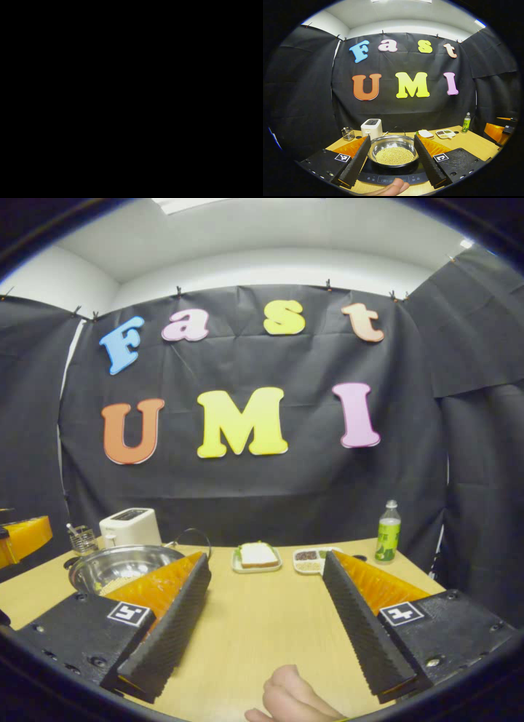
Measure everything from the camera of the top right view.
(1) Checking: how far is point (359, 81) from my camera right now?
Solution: The camera is 32.8 inches from point (359, 81).
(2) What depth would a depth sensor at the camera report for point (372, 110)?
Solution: Around 32.9 inches.
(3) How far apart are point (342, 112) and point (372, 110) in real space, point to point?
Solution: Roughly 13.8 inches in a straight line.
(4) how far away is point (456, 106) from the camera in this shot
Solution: About 30.6 inches.
